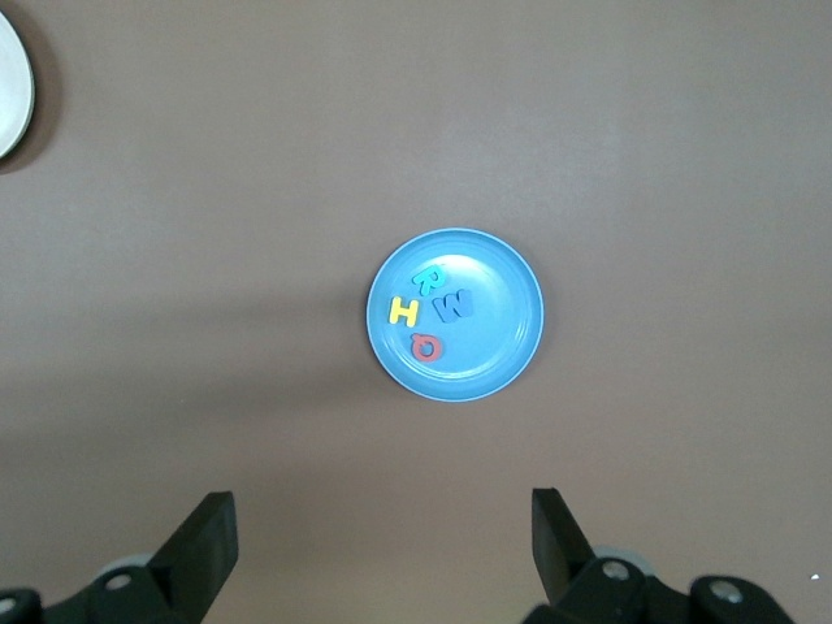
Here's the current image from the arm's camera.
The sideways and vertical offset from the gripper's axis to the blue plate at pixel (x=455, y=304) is 57 millimeters to the right and 22 millimeters up.
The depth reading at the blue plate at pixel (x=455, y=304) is 575 millimeters.
